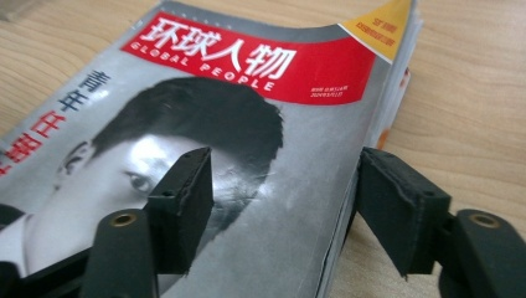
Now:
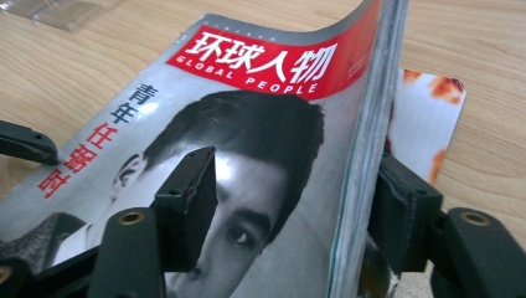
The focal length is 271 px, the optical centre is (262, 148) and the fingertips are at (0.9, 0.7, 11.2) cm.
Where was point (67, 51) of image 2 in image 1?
[6, 41]
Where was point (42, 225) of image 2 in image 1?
out of view
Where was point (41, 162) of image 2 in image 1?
out of view
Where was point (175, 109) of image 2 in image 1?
[127, 96]
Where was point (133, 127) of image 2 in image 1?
[82, 114]
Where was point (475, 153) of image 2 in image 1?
[406, 117]
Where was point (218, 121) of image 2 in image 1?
[171, 106]
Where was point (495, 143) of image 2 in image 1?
[422, 108]
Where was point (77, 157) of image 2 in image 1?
[20, 146]
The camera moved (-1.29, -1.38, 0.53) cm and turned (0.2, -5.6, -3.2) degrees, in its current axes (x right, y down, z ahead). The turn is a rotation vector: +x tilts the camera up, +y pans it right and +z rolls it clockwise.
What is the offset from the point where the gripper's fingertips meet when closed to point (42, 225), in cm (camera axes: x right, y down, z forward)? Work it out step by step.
In image 1: out of view, so can't triangulate
Depth ≈ 14.8 cm
Right of the camera ≈ -12.2 cm
Down from the camera ≈ 4.2 cm
Offset = (right, down, depth) - fingertips = (-12.2, 4.2, 14.8) - (0.9, 0.7, 11.2) = (-13.1, 3.5, 3.6) cm
If I closed now, would that point be between the fingertips? no
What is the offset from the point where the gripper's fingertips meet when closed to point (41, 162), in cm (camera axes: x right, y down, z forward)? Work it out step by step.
In image 1: out of view, so can't triangulate
Depth ≈ 16.5 cm
Right of the camera ≈ -13.6 cm
Down from the camera ≈ 0.8 cm
Offset = (right, down, depth) - fingertips = (-13.6, 0.8, 16.5) - (0.9, 0.7, 11.2) = (-14.5, 0.1, 5.3) cm
If I closed now, would that point be between the fingertips? no
